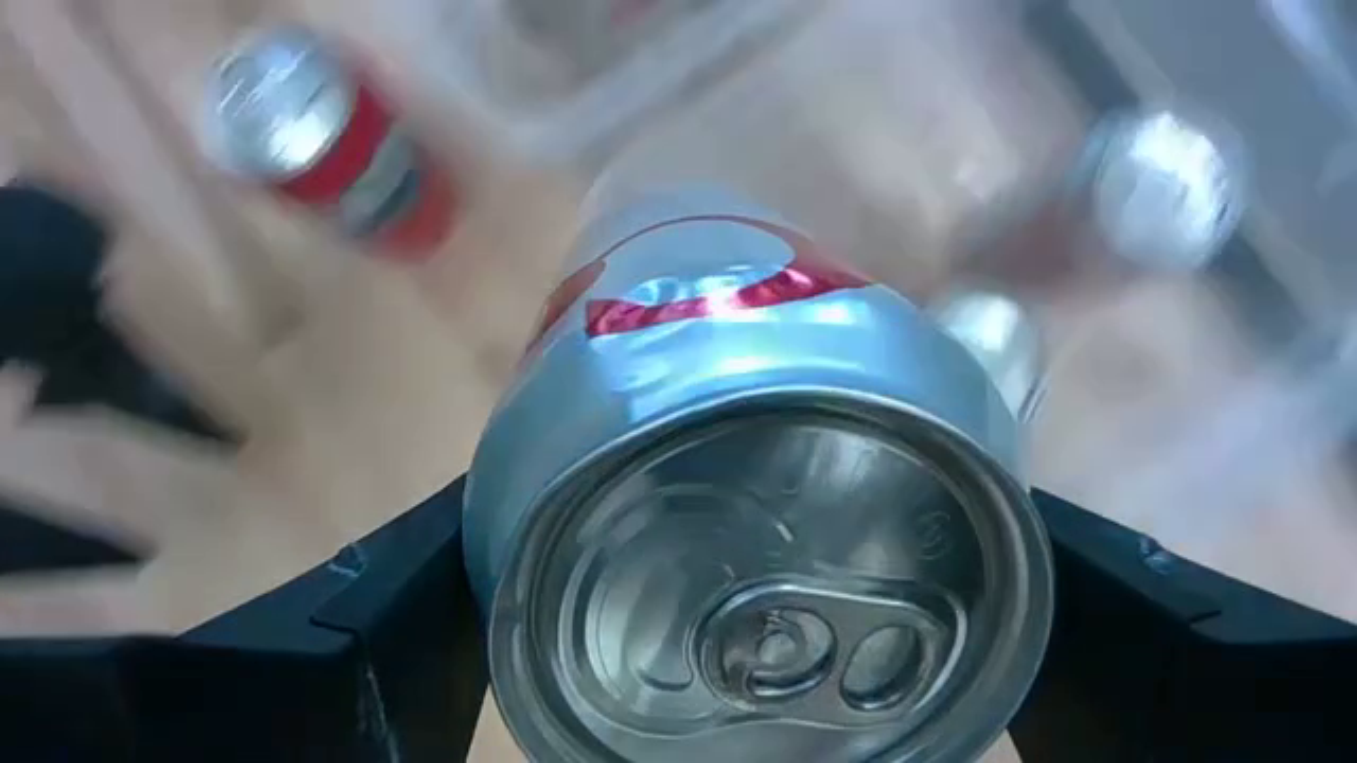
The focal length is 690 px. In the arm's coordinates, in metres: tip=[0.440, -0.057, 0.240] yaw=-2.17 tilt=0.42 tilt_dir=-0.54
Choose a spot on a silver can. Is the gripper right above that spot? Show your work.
Silver can: pixel (766, 509)
Going straight down, the gripper lands at: (740, 497)
Gap right in the image ~ 0.001 m
Gap up in the image ~ 0.003 m
Image right, in the arm's axes = (cos(yaw), sin(yaw)) = (cos(-2.17), sin(-2.17)) = (-0.564, -0.826)
Image up, in the arm's axes = (-sin(yaw), cos(yaw)) = (0.826, -0.564)
Move = gap right * image right + gap up * image up = 0.001 * (-0.564, -0.826) + 0.003 * (0.826, -0.564) = (0.002, -0.003) m
New position = tip + move = (0.440, -0.057) + (0.002, -0.003) = (0.442, -0.060) m
Length of the move = sqrt(0.002**2 + (-0.003)**2) = 0.004 m
Lined up (within 0.02 m)? 0.004 < 0.02, so yes
